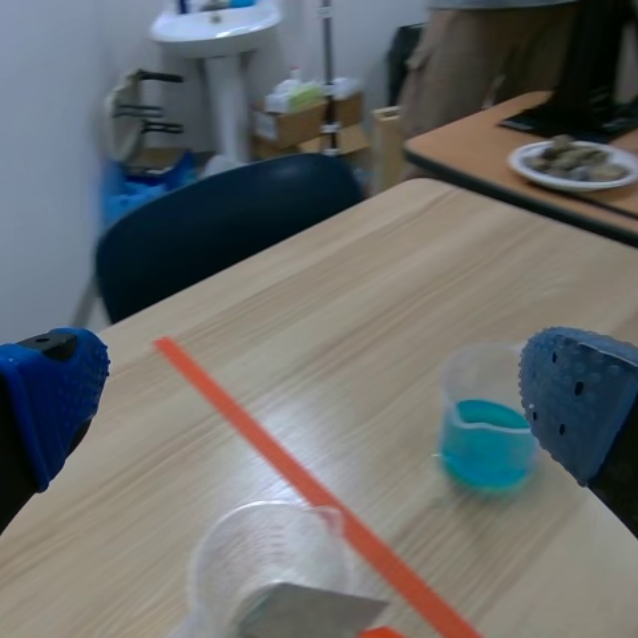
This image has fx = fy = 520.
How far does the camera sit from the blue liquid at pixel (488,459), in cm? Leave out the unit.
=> 39.9
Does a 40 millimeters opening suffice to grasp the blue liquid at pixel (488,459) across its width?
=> No
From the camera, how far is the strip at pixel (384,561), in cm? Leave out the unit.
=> 38.3
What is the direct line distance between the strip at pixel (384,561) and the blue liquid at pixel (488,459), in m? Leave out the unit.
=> 0.111
